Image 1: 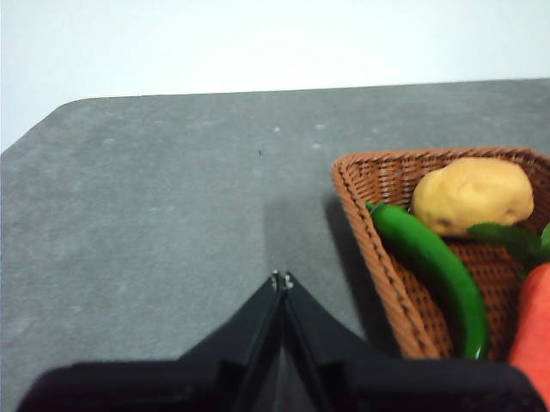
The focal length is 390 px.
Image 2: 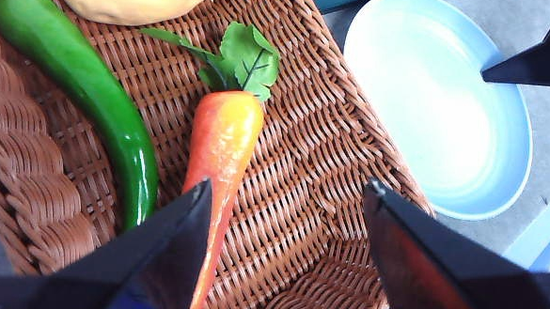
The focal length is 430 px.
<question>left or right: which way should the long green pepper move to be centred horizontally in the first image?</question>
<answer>left</answer>
